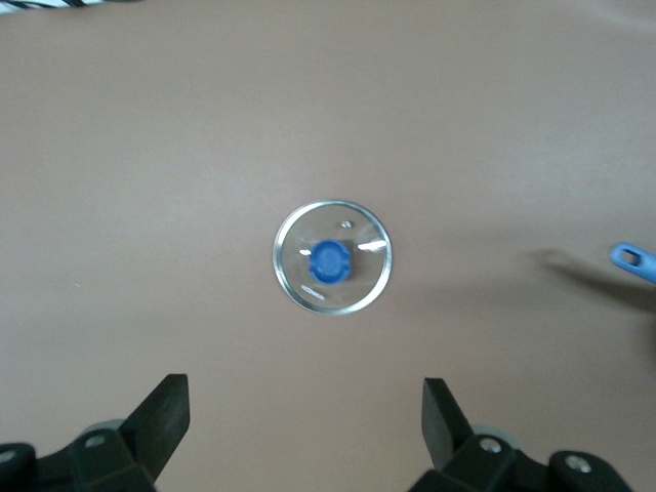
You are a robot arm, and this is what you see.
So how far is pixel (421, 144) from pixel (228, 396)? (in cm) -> roughly 48.4 centimetres
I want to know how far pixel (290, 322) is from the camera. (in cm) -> roughly 60.5 centimetres
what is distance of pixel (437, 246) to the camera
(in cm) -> roughly 57.9 centimetres
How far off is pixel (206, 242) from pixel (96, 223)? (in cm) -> roughly 17.9 centimetres
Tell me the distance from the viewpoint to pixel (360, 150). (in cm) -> roughly 57.7 centimetres
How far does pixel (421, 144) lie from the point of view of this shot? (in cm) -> roughly 56.9 centimetres
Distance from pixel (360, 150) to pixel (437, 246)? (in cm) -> roughly 17.9 centimetres
